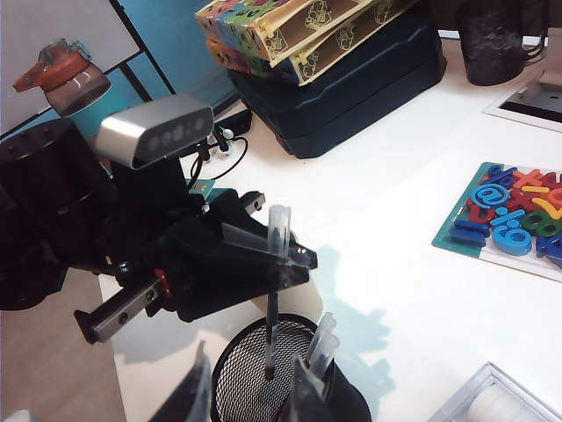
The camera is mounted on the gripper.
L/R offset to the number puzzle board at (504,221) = 21 cm right
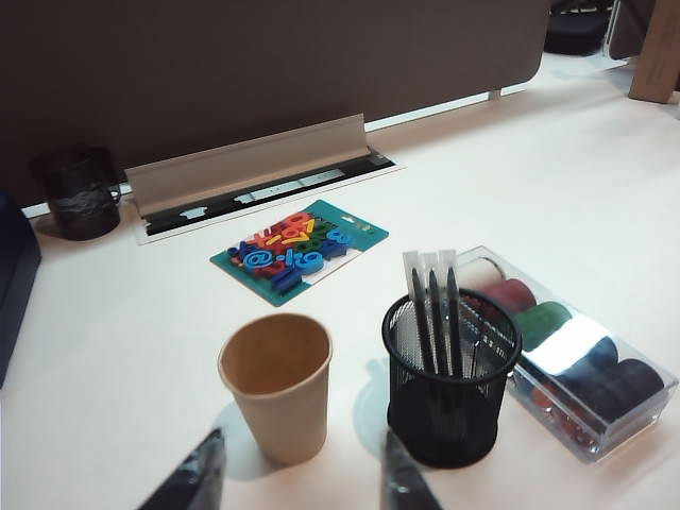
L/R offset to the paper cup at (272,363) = 5 cm left
